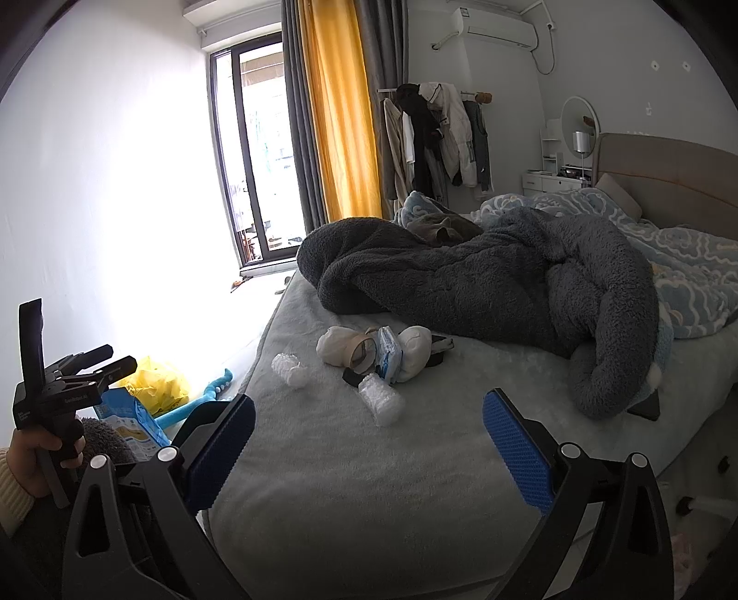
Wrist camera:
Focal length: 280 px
distance camera the blue-white tissue pack seen at (389, 354)
[metres] Roughly is fine. Answer in a sentence.
The depth of the blue-white tissue pack seen at (389, 354) is 0.34 m.

Range to the dark fleece blanket seen at (485, 276) (metres)? Roughly is fine. Answer in a sentence.
The dark fleece blanket seen at (485, 276) appears at a camera distance of 0.46 m.

Figure out whether the point at (396, 240) or the grey bed seen at (350, 461) is nearer the camera. Answer in a sentence.
Of the two, the grey bed seen at (350, 461) and the point at (396, 240), the one nearest the camera is the grey bed seen at (350, 461).

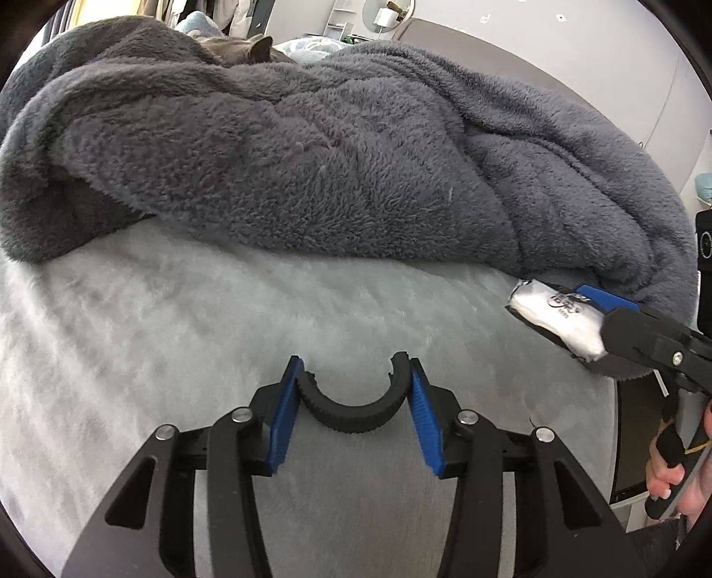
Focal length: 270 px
distance camera the pack seen at (556, 315)
[metres] Roughly is fine. Answer in a sentence.
The depth of the pack seen at (556, 315) is 0.09 m.

Range to the point at (443, 76) (metres)? Roughly is fine. Answer in a sentence.
The point at (443, 76) appears at a camera distance of 0.23 m.

Figure out whether the thick dark grey fleece blanket seen at (311, 155) or the pale grey bed cover seen at (177, 320) is nearer the camera. Answer in a sentence.
Of the two, the pale grey bed cover seen at (177, 320) and the thick dark grey fleece blanket seen at (311, 155), the one nearest the camera is the pale grey bed cover.

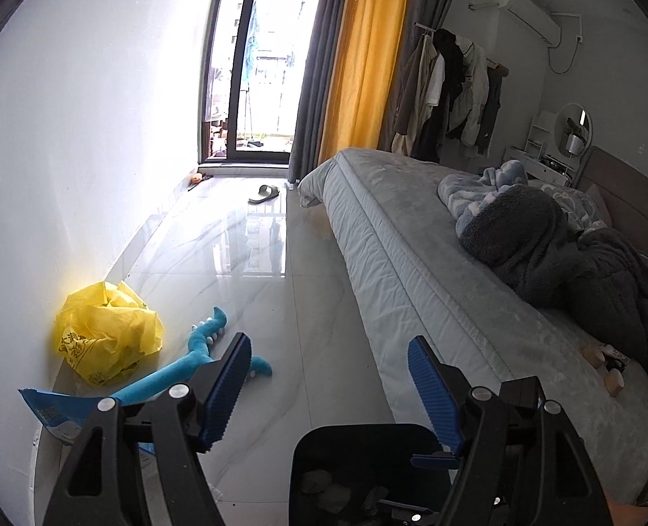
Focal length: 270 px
distance camera the shiny floor seen at (260, 284)
[metres] Roughly is fine. Answer in a sentence.
The depth of the shiny floor seen at (260, 284) is 0.98 m.

Range to the point at (264, 107) (metres)? Roughly is fine. Answer in a sentence.
The point at (264, 107) appears at a camera distance of 1.87 m.

Figure out whether the point at (439, 306) or the point at (423, 106) is nearer the camera. Answer in a sentence.
Of the two, the point at (423, 106) and the point at (439, 306), the one nearest the camera is the point at (439, 306).

